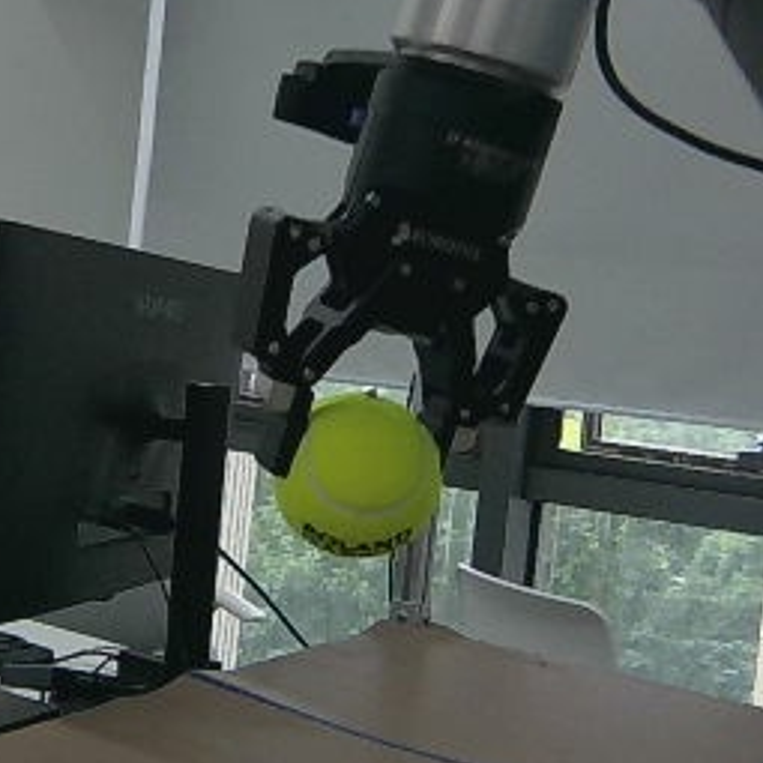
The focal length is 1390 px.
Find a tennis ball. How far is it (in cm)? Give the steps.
Position in the image: (360, 486)
Opposite edges: (328, 552), (400, 407)
Size in pixels = sqrt((400 - 328)^2 + (552 - 407)^2) = 162 px
Real size: about 6.5 cm
Depth = focal length * real size / size in pixels = 1390 * 6.5 / 162 = 55.8 cm
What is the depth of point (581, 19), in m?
0.539
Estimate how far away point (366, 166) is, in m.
0.548
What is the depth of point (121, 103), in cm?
300.1
